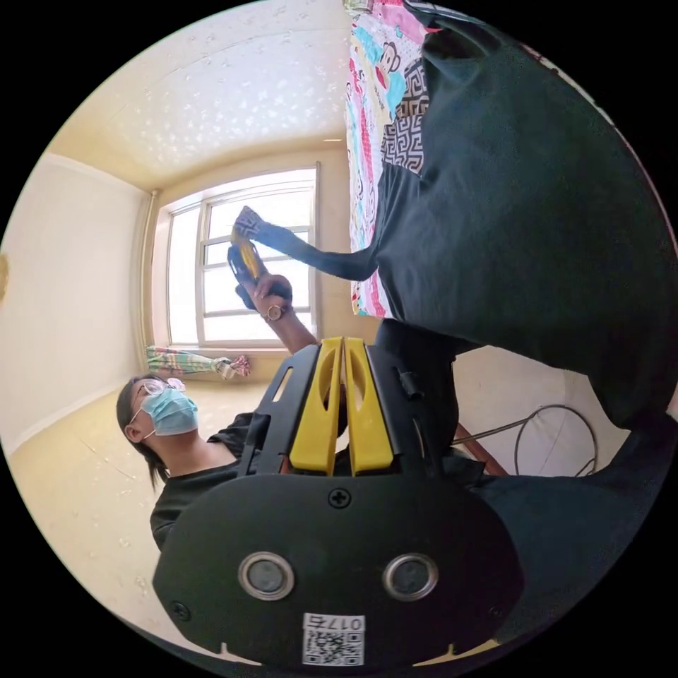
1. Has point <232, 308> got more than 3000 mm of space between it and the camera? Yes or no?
no
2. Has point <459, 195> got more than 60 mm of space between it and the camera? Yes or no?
yes
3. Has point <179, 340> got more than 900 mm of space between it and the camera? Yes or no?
yes
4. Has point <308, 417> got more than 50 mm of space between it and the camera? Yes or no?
yes
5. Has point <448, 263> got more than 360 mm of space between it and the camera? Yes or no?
no
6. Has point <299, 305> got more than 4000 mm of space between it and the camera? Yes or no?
no
